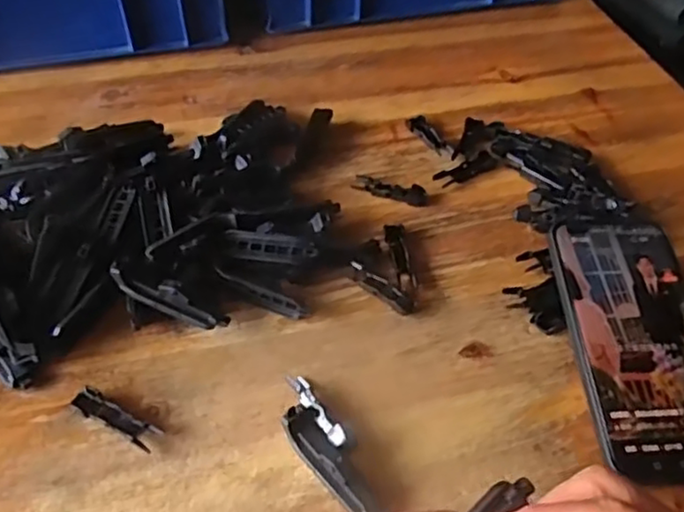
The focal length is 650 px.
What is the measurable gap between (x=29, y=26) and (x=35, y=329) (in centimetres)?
32.5

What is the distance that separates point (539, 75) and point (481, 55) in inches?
2.35

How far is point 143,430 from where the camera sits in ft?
1.165

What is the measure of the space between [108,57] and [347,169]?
0.268m

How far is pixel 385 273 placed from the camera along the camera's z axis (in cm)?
43.4

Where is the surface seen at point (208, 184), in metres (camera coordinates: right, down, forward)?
(-0.094, -0.050, 0.465)

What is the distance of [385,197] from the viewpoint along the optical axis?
489mm

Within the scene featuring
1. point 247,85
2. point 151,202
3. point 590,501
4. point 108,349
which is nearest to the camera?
point 590,501

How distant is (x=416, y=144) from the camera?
0.534m

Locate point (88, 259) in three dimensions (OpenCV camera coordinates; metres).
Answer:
(-0.156, 0.002, 0.408)

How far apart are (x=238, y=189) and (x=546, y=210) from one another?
8.69 inches

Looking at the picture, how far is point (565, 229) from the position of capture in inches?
16.25

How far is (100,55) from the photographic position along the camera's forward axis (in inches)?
24.06

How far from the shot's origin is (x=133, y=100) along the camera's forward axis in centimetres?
56.9

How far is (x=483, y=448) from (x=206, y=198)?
0.248 meters

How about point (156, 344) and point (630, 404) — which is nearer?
point (630, 404)

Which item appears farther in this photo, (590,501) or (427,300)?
(427,300)

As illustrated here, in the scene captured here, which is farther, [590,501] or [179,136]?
[179,136]

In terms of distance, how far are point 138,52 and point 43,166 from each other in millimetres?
183

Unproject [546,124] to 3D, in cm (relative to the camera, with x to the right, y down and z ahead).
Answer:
(17.7, -11.3, 56.0)

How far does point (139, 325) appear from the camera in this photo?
1.320 ft

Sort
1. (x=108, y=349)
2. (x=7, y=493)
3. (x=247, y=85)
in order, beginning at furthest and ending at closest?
(x=247, y=85) > (x=108, y=349) > (x=7, y=493)

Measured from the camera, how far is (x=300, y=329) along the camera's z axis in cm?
40.9
